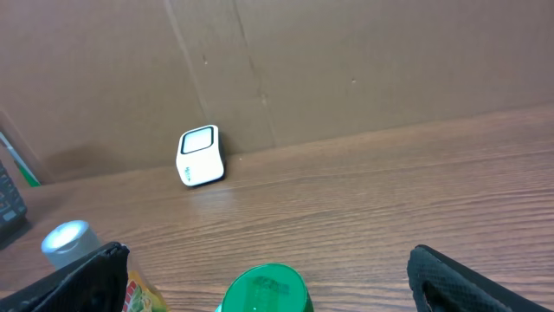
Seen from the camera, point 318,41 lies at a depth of 54.0 centimetres.
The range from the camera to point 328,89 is 58.0 centimetres.
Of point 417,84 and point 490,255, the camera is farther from point 417,84.
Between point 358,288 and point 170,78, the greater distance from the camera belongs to point 170,78.
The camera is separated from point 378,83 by 55.6 centimetres.
